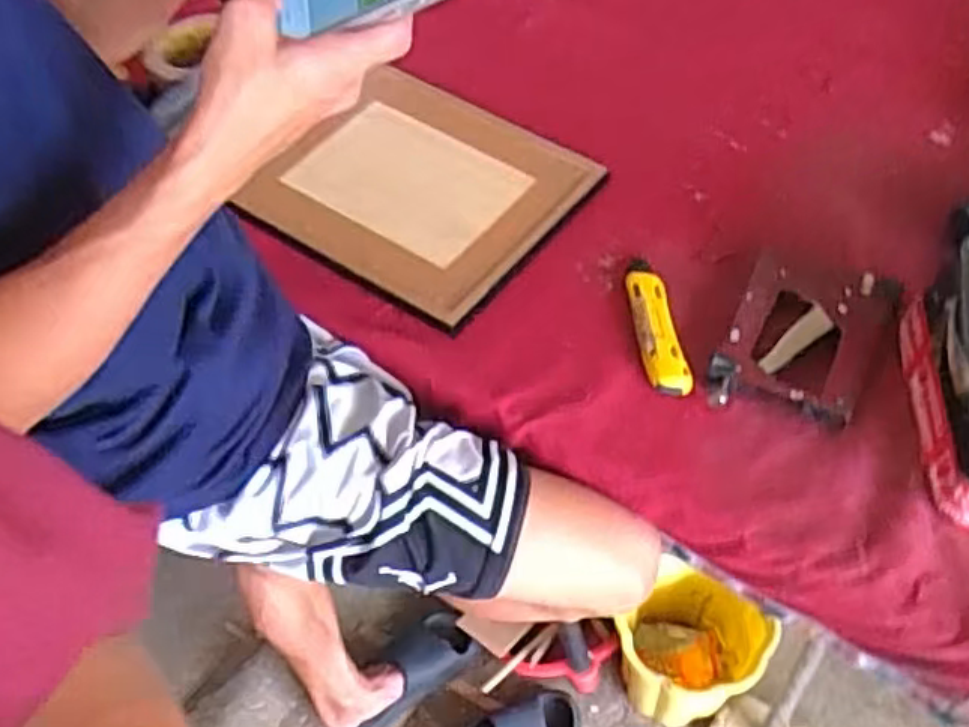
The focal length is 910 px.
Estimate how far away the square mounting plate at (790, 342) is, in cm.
76.5
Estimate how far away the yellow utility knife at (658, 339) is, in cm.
77.6
